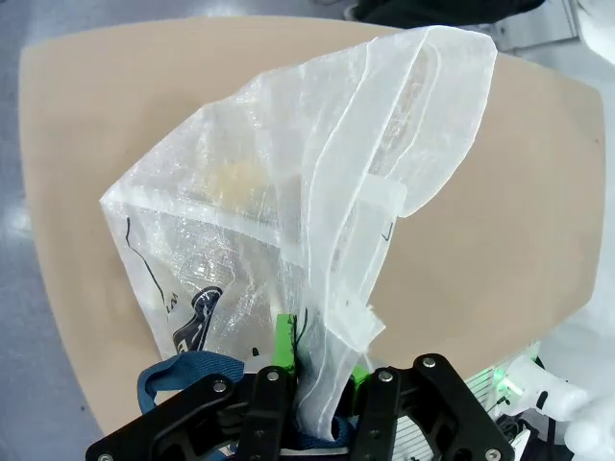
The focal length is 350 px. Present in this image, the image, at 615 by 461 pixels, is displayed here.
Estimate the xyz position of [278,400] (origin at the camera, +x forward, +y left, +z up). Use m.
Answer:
(0.094, 0.011, -0.044)

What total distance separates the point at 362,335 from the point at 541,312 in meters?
0.76

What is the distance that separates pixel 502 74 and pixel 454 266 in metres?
0.35

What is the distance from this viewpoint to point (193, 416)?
0.09 m

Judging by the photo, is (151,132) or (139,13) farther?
(139,13)

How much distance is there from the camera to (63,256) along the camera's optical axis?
0.32 metres

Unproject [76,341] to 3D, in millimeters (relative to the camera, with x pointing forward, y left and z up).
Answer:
(336, 283, -110)

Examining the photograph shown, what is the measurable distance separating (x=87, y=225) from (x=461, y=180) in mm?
510

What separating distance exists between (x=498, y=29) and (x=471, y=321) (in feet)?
5.29

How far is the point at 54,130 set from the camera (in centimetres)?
28.8

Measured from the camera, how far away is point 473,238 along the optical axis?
1.734 ft

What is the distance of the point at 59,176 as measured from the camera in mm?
301

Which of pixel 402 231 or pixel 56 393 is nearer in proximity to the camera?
pixel 402 231

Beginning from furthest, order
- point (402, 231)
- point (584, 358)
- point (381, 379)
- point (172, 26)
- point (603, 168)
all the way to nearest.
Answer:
point (584, 358) → point (603, 168) → point (402, 231) → point (172, 26) → point (381, 379)

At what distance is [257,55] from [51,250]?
1.062 ft

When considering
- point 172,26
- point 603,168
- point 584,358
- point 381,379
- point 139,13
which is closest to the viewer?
point 381,379

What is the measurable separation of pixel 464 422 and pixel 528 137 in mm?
639

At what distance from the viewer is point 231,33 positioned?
1.115 ft

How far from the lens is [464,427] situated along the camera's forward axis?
0.08 metres

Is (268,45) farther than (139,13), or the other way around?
(139,13)

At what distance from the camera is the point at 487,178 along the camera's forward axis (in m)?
0.52

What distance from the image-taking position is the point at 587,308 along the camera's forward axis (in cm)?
128.0

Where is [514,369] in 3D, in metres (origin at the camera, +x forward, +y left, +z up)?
(0.870, -0.593, -0.357)
